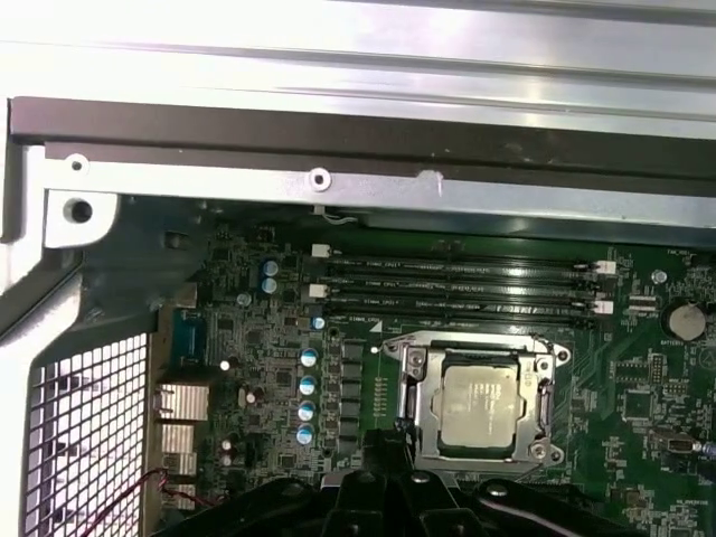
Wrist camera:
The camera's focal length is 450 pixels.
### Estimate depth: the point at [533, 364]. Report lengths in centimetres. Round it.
24 centimetres

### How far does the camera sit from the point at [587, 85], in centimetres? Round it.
26 centimetres

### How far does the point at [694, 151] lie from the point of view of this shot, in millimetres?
92 millimetres

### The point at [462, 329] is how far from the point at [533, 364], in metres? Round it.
0.04 metres

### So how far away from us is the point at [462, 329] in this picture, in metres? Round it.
0.24 metres

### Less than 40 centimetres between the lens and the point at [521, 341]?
yes

